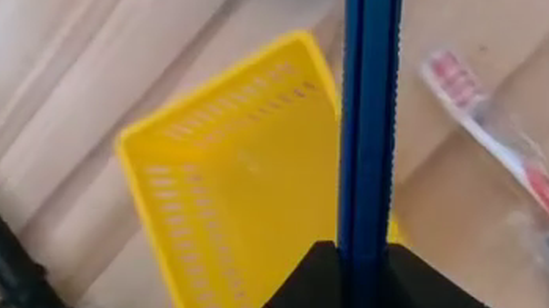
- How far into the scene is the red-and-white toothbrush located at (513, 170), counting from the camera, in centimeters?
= 23.1
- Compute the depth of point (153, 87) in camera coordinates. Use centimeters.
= 32.2
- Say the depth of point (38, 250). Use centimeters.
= 35.8
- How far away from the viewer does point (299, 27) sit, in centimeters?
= 28.4
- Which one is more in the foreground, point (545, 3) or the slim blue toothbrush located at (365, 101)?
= slim blue toothbrush located at (365, 101)
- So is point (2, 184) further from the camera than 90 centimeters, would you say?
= No
